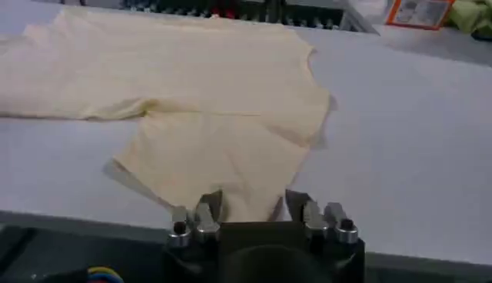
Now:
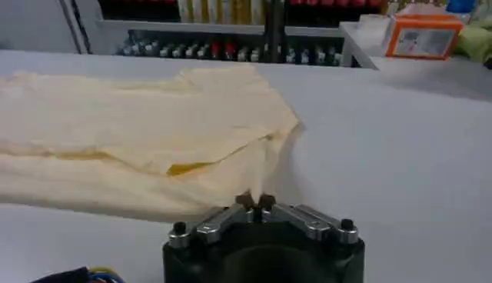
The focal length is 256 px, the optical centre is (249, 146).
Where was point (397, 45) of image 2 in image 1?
[397, 14]
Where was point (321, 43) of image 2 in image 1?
[320, 15]
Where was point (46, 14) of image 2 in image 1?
out of view
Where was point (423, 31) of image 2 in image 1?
[422, 2]
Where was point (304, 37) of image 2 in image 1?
[303, 6]
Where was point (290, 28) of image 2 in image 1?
out of view
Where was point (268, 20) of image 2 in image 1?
out of view
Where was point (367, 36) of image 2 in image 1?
[368, 6]
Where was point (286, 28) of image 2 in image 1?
out of view
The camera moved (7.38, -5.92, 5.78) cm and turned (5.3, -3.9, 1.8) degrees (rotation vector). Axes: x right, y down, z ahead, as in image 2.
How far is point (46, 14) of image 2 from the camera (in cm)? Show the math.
Same point in image 1: out of view, so can't triangulate
Depth by eye ≈ 198.8 cm
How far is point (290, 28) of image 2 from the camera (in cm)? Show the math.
Same point in image 1: out of view, so can't triangulate
Depth by eye ≈ 120.2 cm
